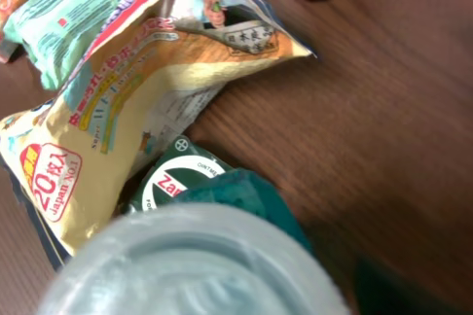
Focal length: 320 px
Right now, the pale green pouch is 24.2 centimeters from the gripper tips.
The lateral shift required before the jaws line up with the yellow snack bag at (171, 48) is 2.8 centimeters left.
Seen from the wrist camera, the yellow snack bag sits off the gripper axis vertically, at 6.2 centimeters up.
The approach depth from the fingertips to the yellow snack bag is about 11.2 centimeters.
